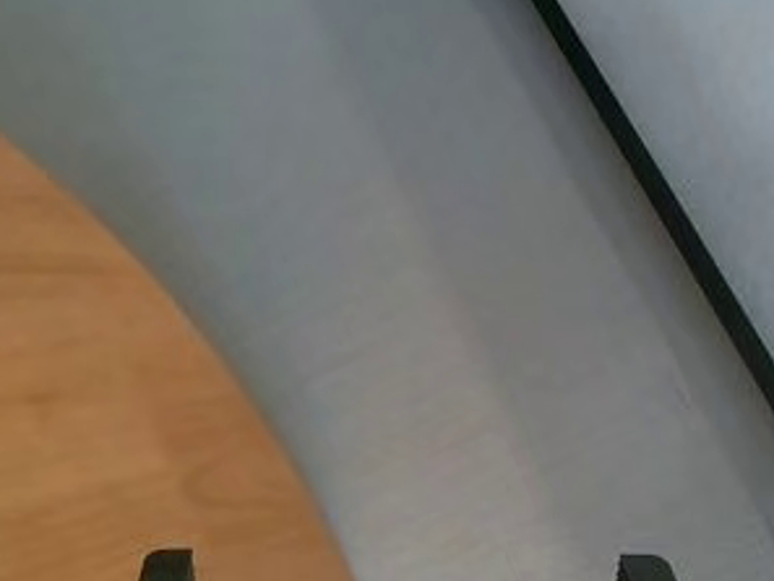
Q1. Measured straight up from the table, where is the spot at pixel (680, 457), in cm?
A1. 19.1 cm.

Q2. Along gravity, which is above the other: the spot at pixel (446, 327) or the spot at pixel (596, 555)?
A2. The spot at pixel (596, 555).

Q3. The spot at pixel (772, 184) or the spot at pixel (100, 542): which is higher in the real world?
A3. The spot at pixel (772, 184).

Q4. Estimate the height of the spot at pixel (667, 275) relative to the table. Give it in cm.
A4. 22.8 cm.

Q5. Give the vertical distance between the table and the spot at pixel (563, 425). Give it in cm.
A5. 14.6 cm.

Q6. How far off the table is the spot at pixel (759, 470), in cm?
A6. 22.0 cm.

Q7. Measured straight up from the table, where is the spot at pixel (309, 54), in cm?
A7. 10.5 cm.

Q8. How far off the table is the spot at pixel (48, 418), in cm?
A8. 0.0 cm.

